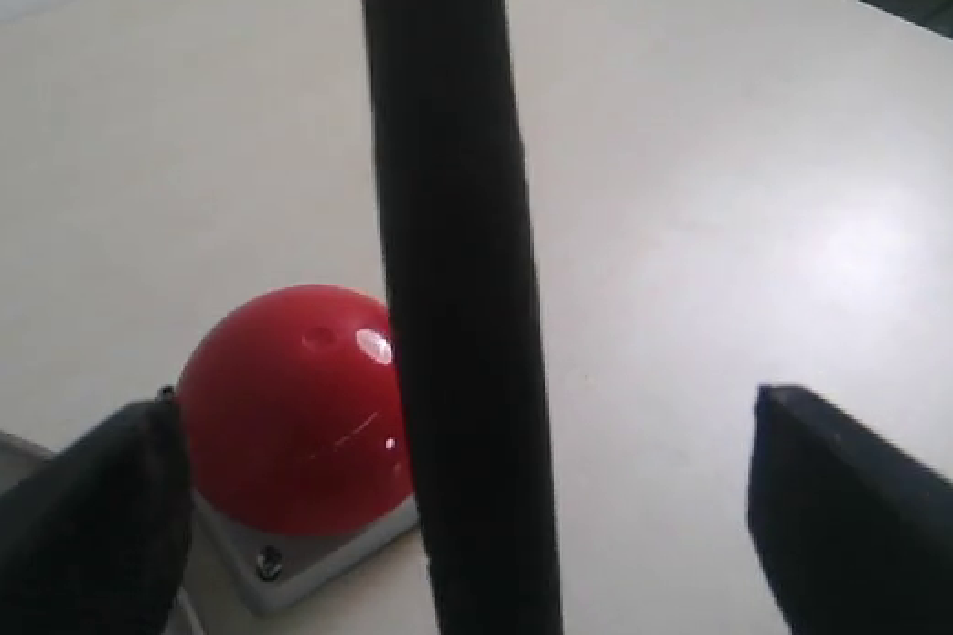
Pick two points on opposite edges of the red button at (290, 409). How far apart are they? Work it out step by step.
Actual size ≈ 7.7 cm
Endpoints: (273, 292), (308, 533)
Apparent size = √((308 - 273)² + (533 - 292)²) = 244 px
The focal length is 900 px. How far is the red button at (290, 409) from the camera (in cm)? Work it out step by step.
Depth = focal length × actual size / apparent size = 900 × 7.7 / 244 = 28.4 cm
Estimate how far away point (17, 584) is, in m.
0.08
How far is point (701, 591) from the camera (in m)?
0.33
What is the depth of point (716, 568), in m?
0.33
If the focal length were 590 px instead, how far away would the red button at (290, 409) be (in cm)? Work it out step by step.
Depth = focal length × actual size / apparent size = 590 × 7.7 / 244 = 18.6 cm
